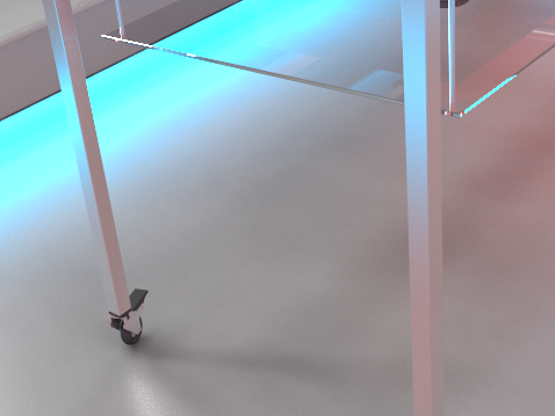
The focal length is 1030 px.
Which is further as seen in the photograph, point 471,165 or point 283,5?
point 471,165

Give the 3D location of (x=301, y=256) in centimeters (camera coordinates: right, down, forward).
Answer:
(4, 8, 172)

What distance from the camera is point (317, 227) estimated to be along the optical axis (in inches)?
70.9

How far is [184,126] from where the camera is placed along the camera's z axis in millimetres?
2211

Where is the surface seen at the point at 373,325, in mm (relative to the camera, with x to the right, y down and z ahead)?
(142, 175, 1544)

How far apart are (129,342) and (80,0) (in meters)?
0.98

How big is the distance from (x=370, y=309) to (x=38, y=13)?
41.8 inches

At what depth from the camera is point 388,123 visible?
2131mm

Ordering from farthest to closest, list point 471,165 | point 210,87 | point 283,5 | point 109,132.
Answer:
point 210,87
point 109,132
point 471,165
point 283,5

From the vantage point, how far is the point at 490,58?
1151 millimetres

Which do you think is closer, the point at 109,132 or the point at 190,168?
the point at 190,168

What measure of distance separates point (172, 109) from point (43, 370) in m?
0.92

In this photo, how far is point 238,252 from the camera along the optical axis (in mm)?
1754

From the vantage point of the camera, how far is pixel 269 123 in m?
2.19

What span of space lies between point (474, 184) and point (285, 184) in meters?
0.35

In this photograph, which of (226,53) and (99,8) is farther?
(99,8)

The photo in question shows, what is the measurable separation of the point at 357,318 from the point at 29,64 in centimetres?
96

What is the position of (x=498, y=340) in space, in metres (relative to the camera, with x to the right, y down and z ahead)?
(0.31, 0.19, 1.49)

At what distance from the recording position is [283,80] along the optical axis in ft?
7.80

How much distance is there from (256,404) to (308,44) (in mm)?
500

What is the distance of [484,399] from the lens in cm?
138

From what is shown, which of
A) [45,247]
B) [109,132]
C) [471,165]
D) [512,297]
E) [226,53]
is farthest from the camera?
[109,132]

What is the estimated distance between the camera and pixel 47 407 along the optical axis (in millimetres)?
1440
